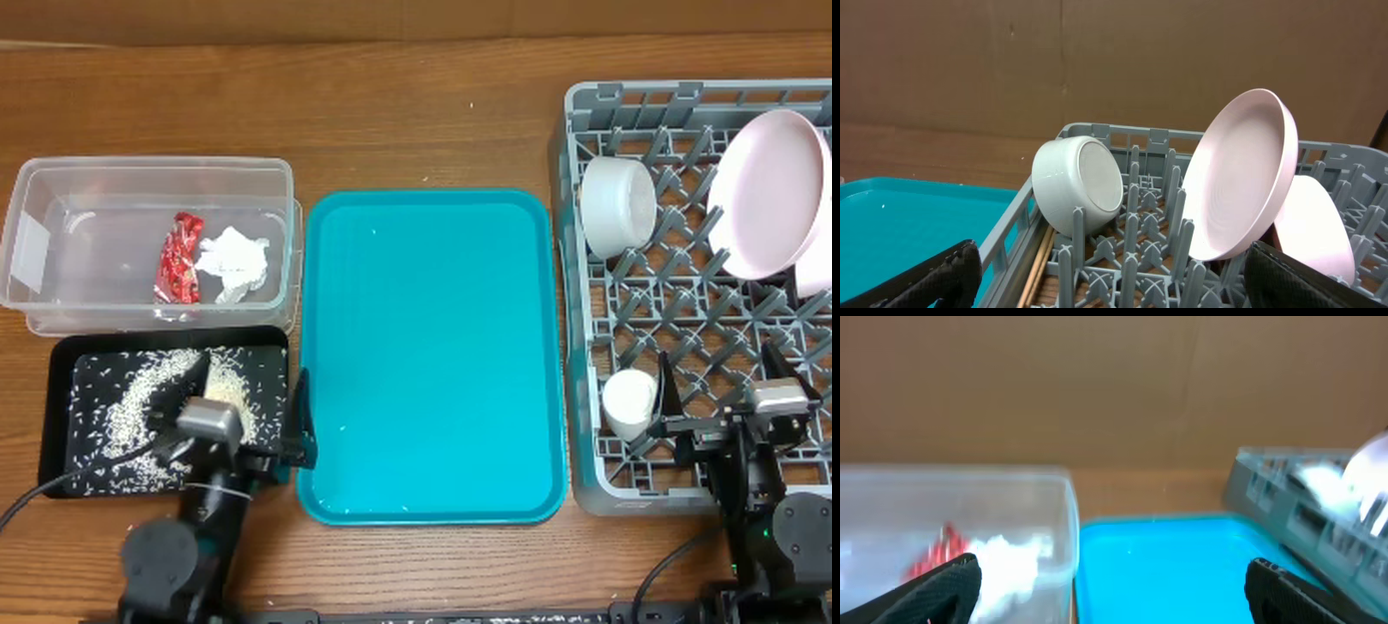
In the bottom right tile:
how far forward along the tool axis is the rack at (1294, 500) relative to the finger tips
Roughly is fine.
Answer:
27 cm.
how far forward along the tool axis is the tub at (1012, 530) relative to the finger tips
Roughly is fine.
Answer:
25 cm.
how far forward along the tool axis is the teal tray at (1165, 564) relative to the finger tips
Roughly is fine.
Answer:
22 cm.
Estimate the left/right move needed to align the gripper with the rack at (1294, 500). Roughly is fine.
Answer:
26 cm to the right.
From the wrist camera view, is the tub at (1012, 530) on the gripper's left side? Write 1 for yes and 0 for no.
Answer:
1
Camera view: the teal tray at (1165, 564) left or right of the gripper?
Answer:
Right.
